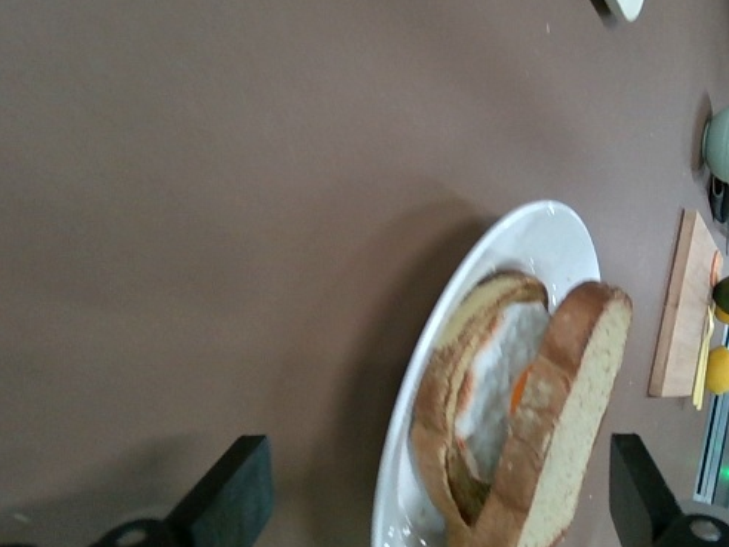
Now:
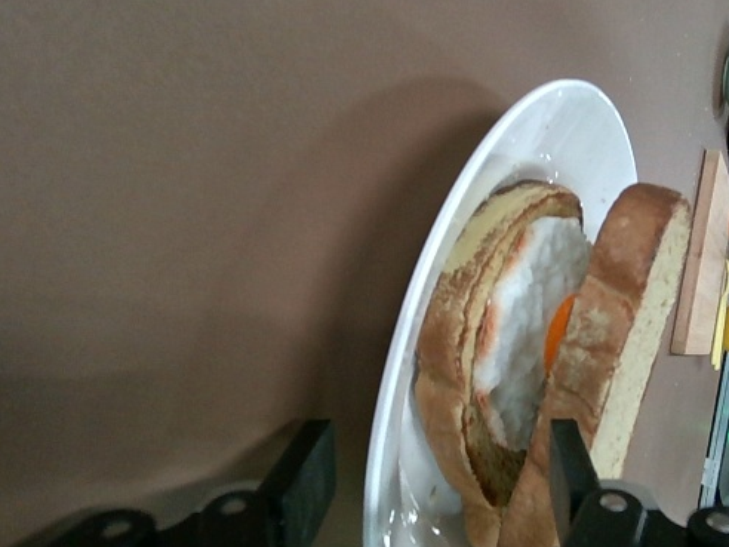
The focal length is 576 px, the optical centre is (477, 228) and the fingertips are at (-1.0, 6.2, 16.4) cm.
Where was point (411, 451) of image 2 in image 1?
[406, 481]
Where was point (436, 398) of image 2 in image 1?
[426, 441]
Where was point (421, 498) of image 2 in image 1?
[413, 518]
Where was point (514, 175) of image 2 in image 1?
[493, 269]
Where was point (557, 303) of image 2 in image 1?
[522, 369]
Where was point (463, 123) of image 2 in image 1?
[454, 230]
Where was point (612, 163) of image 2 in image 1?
[576, 253]
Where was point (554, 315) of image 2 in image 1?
[519, 379]
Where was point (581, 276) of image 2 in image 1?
[539, 351]
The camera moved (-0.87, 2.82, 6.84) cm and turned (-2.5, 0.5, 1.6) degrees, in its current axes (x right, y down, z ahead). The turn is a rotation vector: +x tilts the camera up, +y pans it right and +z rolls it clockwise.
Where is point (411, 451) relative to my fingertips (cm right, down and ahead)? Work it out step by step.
Same point in image 1: (406, 481)
Lens distortion: small
Corrected for the turn = (406, 481) rotated by (2.5, -0.5, -1.6) degrees = (409, 454)
Shift in y = 454 − 451 = 3 px, too small to triangulate
Depth ≈ 19.5 cm
Right of the camera = (x − centre x) × depth ÷ focal length = (411 − 477) × 19.5 ÷ 576 = -2.2 cm
Down from the camera = (y − centre y) × depth ÷ focal length = (451 − 228) × 19.5 ÷ 576 = 7.5 cm
Offset = (right, down, depth) − fingertips = (-2.2, 7.5, 19.5) − (-1.0, 6.2, 16.4) = (-1.2, 1.3, 3.1) cm
Is that point where the fingertips would close? no
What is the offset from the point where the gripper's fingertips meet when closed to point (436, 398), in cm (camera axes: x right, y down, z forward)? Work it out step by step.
Same point in image 1: (426, 441)
Lens distortion: small, but the parallax is too slight for a reliable depth
Depth ≈ 19.0 cm
Right of the camera = (x − centre x) × depth ÷ focal length = (436 − 477) × 19.0 ÷ 576 = -1.4 cm
Down from the camera = (y − centre y) × depth ÷ focal length = (398 − 228) × 19.0 ÷ 576 = 5.6 cm
Offset = (right, down, depth) − fingertips = (-1.4, 5.6, 19.0) − (-1.0, 6.2, 16.4) = (-0.4, -0.6, 2.6) cm
Is that point where the fingertips would close? no
